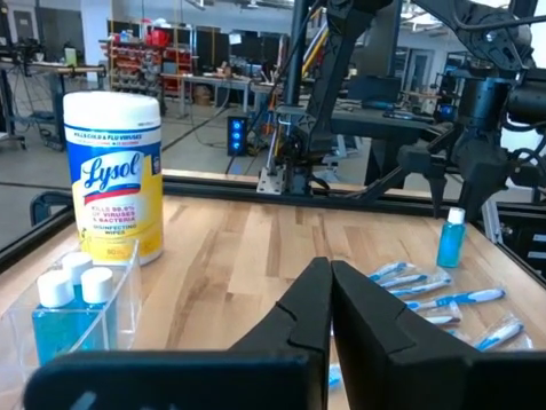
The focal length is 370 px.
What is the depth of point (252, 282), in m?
0.482
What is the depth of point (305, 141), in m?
0.703
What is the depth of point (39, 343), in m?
0.294
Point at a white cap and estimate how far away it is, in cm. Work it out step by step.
Position in the image: (55, 286)
Edge pixels: (52, 270), (58, 307)
Span in the image = √((58 − 52)² + (307 − 270)²) = 37 px
Physical span ≈ 2.9 cm
Distance = focal length × physical span ÷ span in the image = 370 × 2.9 ÷ 37 = 29.0 cm
